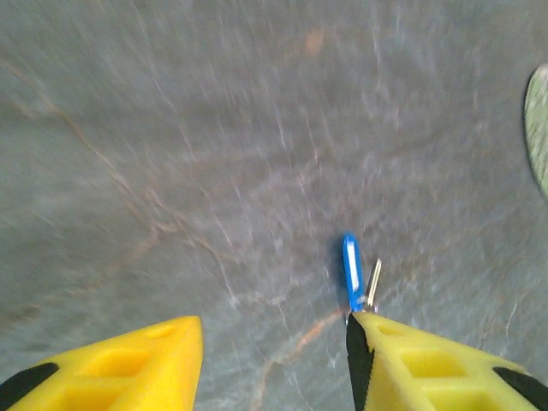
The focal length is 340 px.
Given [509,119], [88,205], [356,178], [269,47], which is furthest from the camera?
[509,119]

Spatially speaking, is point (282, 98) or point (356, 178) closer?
point (282, 98)

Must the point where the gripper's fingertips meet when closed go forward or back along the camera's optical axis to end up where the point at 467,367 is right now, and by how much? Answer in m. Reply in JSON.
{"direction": "back", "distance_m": 0.031}

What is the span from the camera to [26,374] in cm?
6.3

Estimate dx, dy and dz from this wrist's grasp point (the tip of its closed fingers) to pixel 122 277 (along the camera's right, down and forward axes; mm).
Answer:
(-65, -4, 51)

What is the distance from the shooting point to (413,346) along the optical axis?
7.1cm

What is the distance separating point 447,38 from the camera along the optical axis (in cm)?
30.0

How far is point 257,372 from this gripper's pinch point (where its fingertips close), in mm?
97

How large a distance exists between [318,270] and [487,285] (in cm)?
19.8

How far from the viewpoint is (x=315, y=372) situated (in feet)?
0.636

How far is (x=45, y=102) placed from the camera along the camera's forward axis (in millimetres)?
135

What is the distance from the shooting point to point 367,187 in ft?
0.753

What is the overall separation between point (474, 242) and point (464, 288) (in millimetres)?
43

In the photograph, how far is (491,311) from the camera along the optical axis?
0.990 feet

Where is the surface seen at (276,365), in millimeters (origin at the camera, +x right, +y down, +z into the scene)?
(4, 86, 181)

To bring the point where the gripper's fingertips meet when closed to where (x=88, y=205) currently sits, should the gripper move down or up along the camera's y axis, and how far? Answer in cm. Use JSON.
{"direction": "up", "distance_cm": 3.5}

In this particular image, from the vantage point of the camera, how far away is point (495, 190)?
0.324 meters

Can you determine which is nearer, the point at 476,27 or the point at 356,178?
the point at 356,178

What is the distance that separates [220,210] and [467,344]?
24.5 centimetres

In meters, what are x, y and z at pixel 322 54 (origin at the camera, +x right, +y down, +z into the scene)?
(0.034, -0.099, 0.218)

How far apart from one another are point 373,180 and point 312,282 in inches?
3.38

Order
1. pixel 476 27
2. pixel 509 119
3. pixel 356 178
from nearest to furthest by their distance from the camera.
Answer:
pixel 356 178 → pixel 476 27 → pixel 509 119

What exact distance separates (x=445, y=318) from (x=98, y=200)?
26.1 cm

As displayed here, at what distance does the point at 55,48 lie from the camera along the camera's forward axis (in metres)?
0.139

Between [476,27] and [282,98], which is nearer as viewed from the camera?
[282,98]

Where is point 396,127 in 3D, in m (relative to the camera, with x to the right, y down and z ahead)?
(0.095, -0.059, 0.252)

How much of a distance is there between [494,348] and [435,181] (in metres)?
0.166
